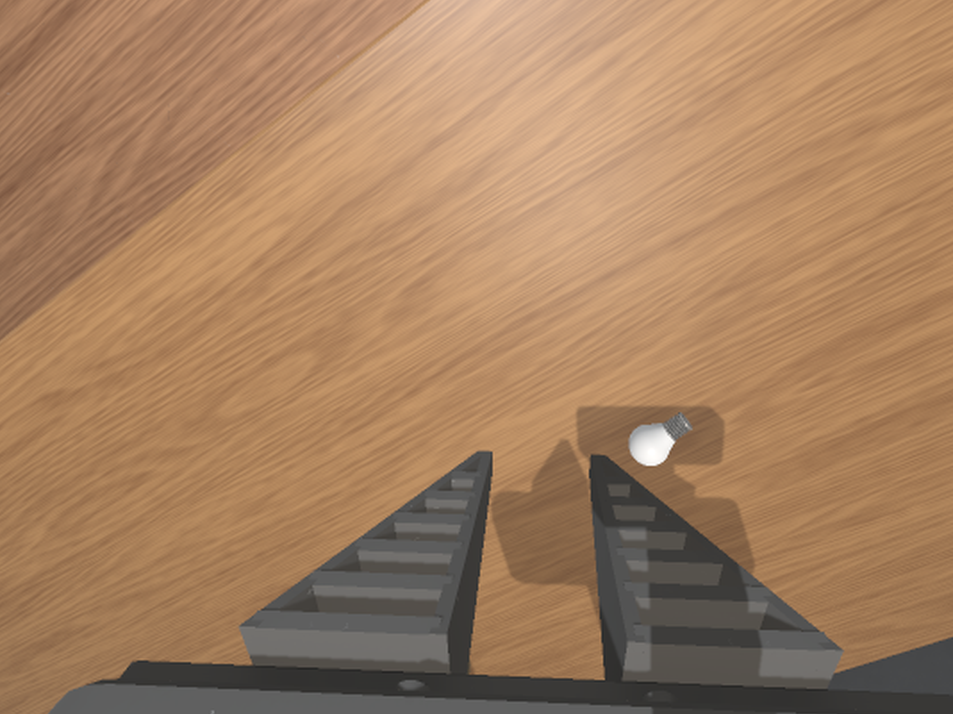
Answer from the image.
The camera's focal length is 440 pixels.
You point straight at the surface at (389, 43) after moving 6.8 centimetres left and 11.6 centimetres up.
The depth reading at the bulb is 25.1 centimetres.
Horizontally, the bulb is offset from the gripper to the right.
